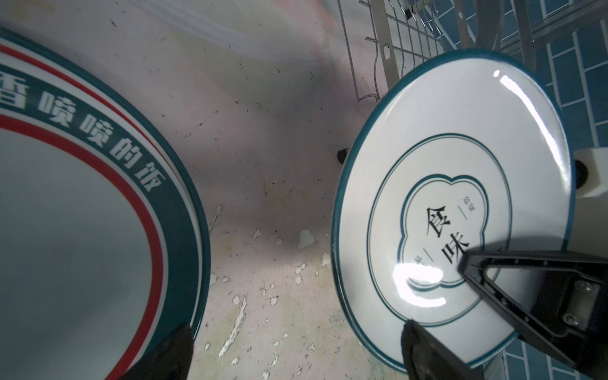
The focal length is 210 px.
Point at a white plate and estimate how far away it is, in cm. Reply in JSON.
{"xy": [457, 178], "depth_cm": 13.8}
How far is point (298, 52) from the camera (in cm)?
23.0
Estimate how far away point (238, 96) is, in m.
0.18
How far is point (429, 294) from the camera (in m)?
0.14
